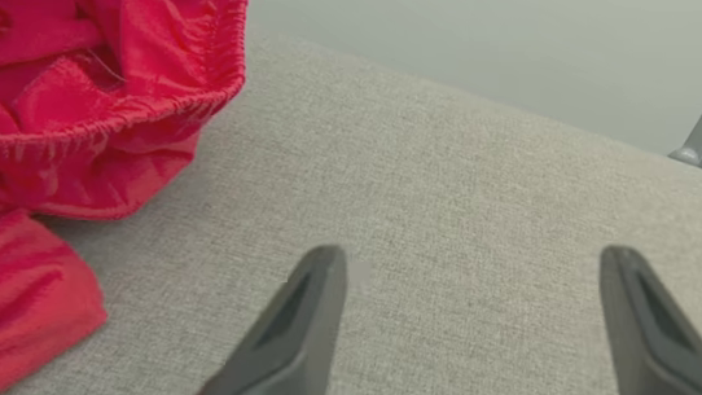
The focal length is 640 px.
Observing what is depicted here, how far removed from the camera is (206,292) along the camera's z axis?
0.241m

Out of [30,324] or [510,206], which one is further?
[510,206]

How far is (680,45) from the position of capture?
2.185ft

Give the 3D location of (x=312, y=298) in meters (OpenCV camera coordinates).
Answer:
(-0.005, 0.015, 0.093)

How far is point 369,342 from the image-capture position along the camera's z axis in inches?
9.22

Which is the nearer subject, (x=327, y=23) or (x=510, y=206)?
(x=510, y=206)

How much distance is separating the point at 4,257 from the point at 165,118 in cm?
6.3

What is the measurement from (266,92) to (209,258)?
0.455ft

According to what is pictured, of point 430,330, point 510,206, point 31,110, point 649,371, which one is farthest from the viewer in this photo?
point 510,206

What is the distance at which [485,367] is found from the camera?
0.761 ft

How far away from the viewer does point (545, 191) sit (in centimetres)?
33.7

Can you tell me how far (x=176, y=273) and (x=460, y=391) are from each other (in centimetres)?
11.4

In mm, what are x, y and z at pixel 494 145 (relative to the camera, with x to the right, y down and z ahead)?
(86, -31, 369)

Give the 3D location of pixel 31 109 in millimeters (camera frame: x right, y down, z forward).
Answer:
(-98, -27, 214)

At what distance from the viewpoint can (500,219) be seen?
30.6 cm

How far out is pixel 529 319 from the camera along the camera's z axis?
0.255 meters

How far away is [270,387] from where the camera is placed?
0.078m

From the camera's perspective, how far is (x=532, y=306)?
10.30 inches

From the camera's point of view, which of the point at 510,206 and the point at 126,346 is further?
the point at 510,206

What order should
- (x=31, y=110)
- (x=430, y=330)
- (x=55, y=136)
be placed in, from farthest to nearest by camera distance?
(x=430, y=330)
(x=31, y=110)
(x=55, y=136)

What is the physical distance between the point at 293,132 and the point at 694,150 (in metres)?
0.604

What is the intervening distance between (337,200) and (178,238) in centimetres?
7.3

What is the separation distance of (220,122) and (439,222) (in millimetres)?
122
